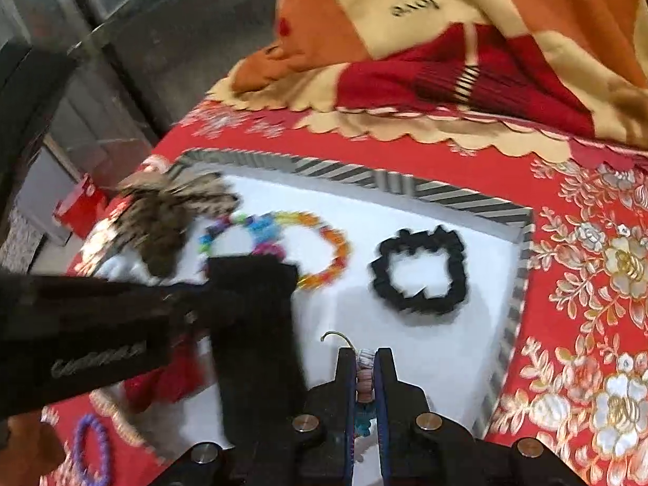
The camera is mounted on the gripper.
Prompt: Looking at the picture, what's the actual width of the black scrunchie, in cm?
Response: 5.7

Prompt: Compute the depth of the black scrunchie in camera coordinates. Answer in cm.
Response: 20.7

